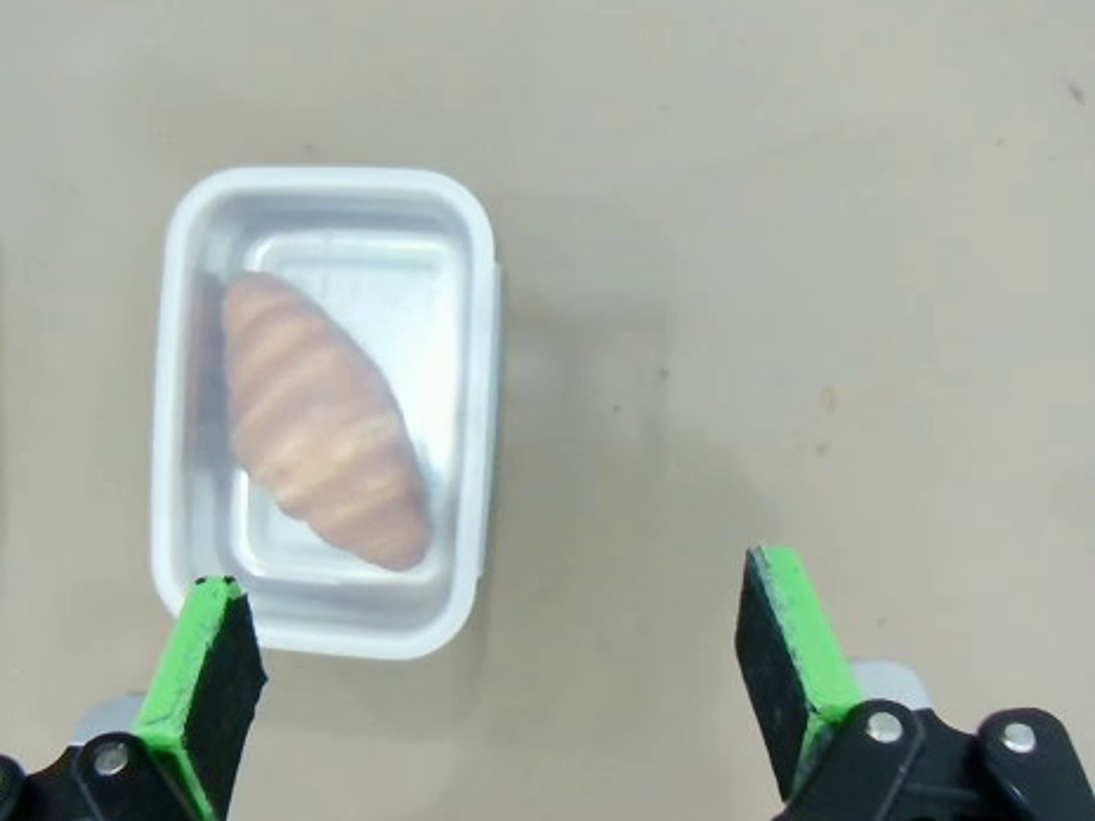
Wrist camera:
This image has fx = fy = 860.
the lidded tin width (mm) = 146
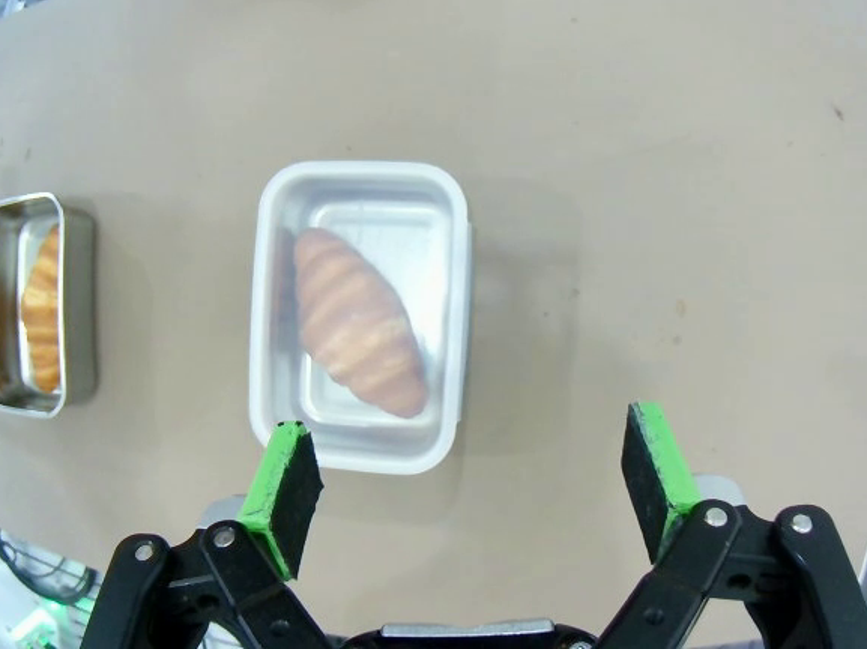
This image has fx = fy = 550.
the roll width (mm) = 71
